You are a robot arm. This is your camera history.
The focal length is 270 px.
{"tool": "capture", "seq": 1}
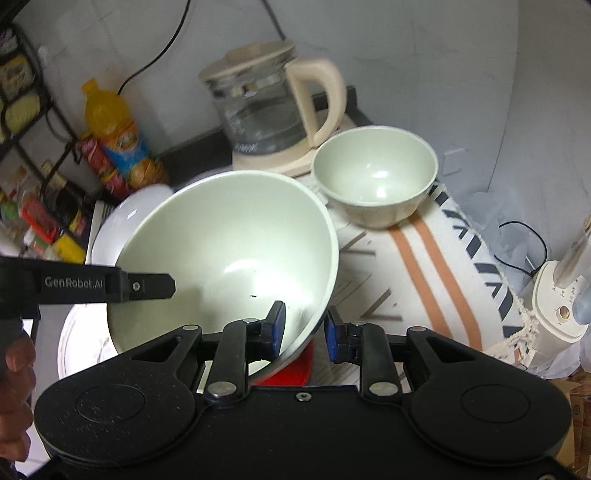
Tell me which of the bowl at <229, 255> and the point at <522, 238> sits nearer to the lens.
The bowl at <229, 255> is closer.
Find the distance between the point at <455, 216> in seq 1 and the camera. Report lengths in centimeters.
Around 31.0 cm.
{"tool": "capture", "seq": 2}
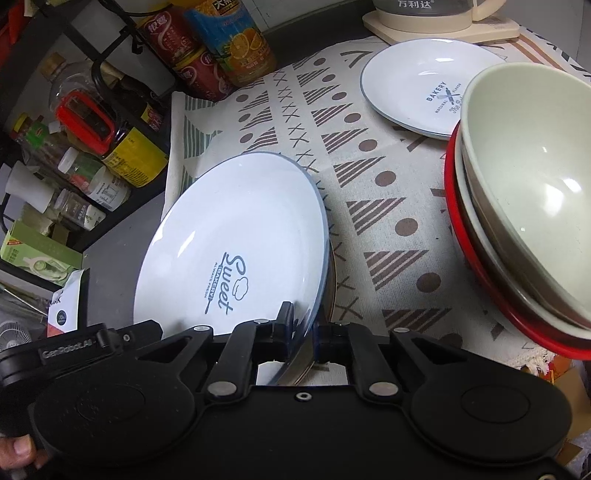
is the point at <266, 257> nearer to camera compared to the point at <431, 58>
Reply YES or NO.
YES
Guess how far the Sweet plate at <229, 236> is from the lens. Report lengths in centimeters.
Close to 20.9 cm.
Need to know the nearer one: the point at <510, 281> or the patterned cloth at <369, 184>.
The point at <510, 281> is closer to the camera.
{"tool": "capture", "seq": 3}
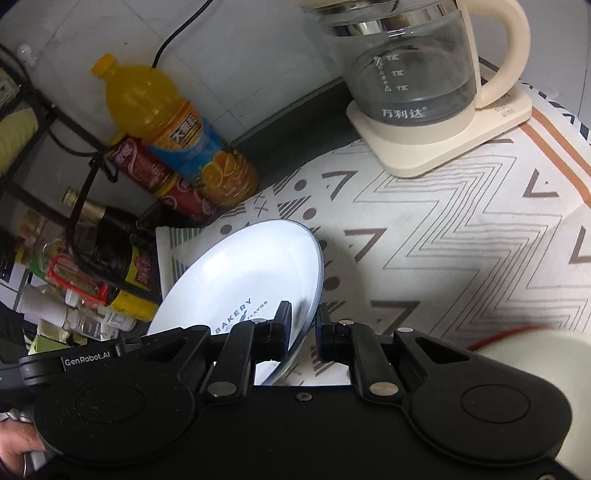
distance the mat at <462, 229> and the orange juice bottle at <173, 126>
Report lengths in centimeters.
Just about 31.7 cm.
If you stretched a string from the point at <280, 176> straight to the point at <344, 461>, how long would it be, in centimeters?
About 35.6 cm apart.
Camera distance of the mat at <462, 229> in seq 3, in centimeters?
Close to 22.4 cm.
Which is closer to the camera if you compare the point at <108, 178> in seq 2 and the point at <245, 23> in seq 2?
The point at <245, 23> in seq 2 is in front.
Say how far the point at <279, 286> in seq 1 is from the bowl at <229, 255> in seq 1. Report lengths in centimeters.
My estimate is 4.6 cm.
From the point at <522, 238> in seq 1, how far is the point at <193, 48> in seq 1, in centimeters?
Around 106.4 cm, point to point.
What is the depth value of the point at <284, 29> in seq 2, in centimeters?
Its depth is about 34.7 cm.
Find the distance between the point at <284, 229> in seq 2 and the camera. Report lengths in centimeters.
That's 18.1 cm.
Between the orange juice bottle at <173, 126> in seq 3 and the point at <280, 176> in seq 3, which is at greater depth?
I'd go with the point at <280, 176> in seq 3.
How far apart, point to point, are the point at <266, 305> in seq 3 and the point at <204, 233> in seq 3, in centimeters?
They're about 25.8 cm apart.
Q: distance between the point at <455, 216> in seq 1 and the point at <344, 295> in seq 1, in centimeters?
Best guess: 17.5 cm.
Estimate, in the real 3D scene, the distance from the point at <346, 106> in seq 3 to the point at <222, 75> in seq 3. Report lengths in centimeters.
It comes to 18.0 cm.
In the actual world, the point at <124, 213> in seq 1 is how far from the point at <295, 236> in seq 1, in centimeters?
It comes to 44.0 cm.
